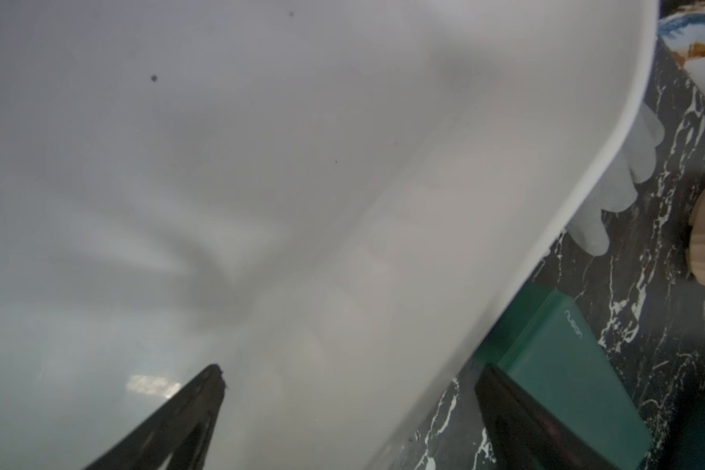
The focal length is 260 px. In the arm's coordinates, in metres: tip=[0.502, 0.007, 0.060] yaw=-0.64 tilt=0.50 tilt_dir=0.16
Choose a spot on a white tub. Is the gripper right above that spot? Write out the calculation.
White tub: pixel (295, 213)
Where the gripper would land: (353, 378)
Error right in the image ≈ -0.013 m
Error up in the image ≈ 0.054 m
Image right, in the arm's axes = (cos(yaw), sin(yaw)) = (cos(-0.64), sin(-0.64)) = (0.802, -0.597)
Image up, in the arm's axes = (-sin(yaw), cos(yaw)) = (0.597, 0.802)
Move = error right × image right + error up × image up = -0.013 × (0.802, -0.597) + 0.054 × (0.597, 0.802) = (0.022, 0.051) m
Target = tip + move = (0.502, 0.007) + (0.022, 0.051) = (0.524, 0.058) m
Length of the move = √(0.022² + 0.051²) = 0.056 m
Lined up (within 0.02 m)? 0.056 ≥ 0.02, so no
